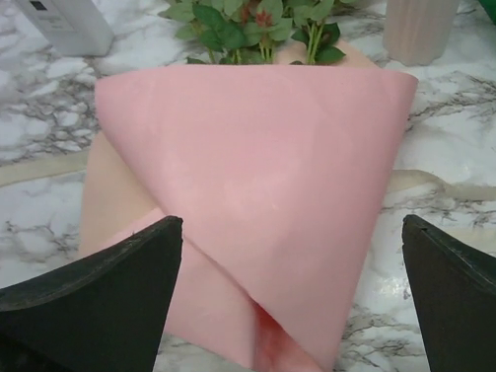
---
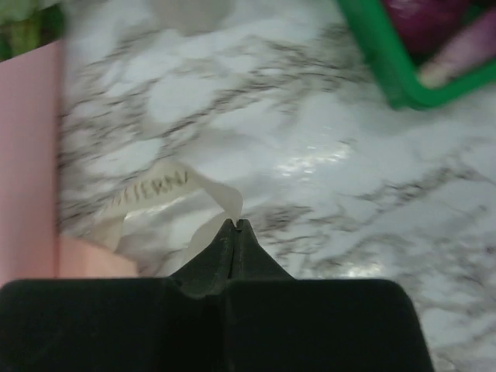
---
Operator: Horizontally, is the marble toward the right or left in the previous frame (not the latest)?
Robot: Right
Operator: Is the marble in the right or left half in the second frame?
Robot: Right
